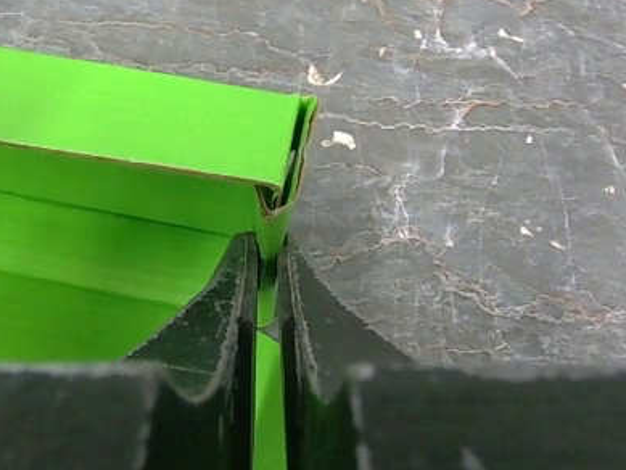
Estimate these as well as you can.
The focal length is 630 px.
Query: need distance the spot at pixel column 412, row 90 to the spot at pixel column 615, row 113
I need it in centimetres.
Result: 7.1 centimetres.
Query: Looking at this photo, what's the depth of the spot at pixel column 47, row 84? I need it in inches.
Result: 4.4 inches.
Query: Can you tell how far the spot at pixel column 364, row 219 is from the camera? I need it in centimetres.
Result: 19.7 centimetres.
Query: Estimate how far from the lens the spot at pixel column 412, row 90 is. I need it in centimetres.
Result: 21.3 centimetres.
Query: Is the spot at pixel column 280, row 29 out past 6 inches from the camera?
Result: Yes.
